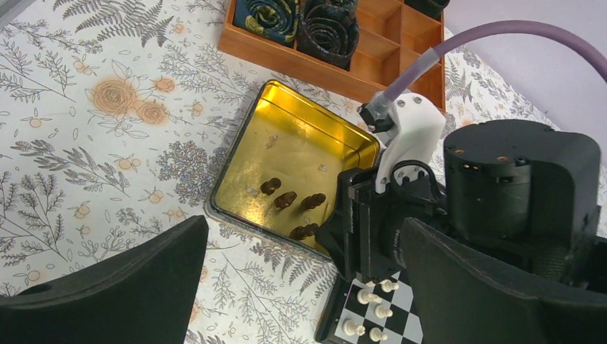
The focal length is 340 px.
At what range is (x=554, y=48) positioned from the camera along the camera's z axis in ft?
2.024

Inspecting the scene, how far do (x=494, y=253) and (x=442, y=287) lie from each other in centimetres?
10.2

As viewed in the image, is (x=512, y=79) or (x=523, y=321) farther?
(x=512, y=79)

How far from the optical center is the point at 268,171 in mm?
427

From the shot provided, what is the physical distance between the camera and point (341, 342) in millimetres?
394

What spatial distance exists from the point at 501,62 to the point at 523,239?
63.9 cm

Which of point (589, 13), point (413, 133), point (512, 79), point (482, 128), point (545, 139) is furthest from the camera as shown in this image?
point (512, 79)

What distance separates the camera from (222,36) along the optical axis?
1.384ft

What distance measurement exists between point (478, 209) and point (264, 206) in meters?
0.275

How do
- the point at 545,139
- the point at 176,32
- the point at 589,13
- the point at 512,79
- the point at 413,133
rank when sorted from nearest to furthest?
the point at 545,139 < the point at 413,133 < the point at 176,32 < the point at 589,13 < the point at 512,79

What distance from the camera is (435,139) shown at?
0.250 meters

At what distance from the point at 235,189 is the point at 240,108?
10.7 centimetres

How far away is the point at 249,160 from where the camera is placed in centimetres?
42.0

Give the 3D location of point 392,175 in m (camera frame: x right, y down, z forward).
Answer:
(0.066, 0.003, 0.255)

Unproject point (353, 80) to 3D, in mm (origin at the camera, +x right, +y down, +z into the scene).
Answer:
(68, -125, 473)

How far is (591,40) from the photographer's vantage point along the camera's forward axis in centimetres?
57.9

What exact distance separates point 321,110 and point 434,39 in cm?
29.5

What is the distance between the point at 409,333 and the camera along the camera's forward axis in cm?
43.4

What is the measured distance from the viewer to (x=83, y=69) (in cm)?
37.4

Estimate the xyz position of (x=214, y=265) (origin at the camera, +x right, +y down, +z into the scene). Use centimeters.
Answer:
(-9.8, 10.3, 37.5)

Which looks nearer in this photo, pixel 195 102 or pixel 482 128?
pixel 482 128

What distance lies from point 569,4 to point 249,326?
68.5 centimetres

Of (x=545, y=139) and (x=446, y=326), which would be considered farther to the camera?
(x=545, y=139)
